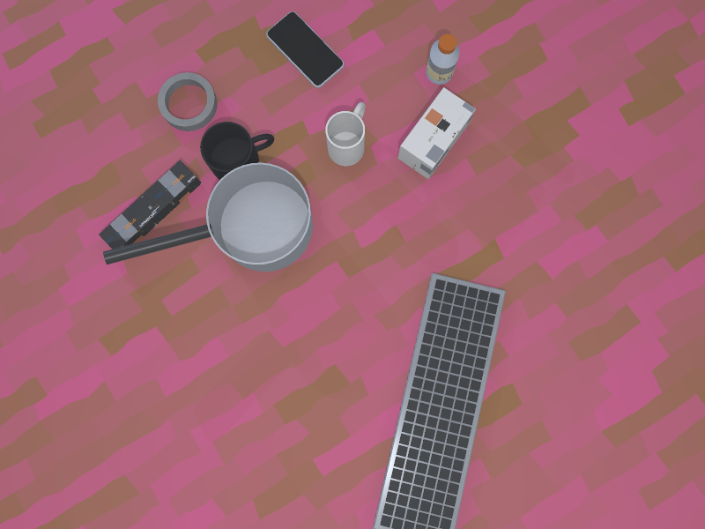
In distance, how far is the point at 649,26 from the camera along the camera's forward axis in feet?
4.016

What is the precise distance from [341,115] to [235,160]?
8.36 inches

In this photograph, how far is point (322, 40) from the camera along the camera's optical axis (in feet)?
3.983

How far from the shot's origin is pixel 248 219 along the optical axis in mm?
1166

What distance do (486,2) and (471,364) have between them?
671 millimetres

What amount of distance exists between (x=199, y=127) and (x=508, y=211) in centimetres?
57.4

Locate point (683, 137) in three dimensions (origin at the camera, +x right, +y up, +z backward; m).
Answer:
(0.596, 0.229, -1.190)

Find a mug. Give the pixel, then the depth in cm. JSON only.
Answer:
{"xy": [231, 147], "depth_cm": 118.7}

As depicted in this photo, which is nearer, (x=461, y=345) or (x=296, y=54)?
(x=461, y=345)

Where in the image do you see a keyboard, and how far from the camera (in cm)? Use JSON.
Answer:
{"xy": [441, 406], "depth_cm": 110.4}

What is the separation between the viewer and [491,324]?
3.681 feet

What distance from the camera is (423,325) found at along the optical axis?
3.691ft

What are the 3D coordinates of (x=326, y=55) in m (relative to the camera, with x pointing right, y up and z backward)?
(-0.048, 0.381, -1.209)

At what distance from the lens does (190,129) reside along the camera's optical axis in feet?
3.895

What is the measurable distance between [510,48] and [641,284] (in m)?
0.486

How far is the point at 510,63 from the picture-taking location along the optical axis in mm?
1214

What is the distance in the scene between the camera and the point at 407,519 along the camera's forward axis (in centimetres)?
107.3
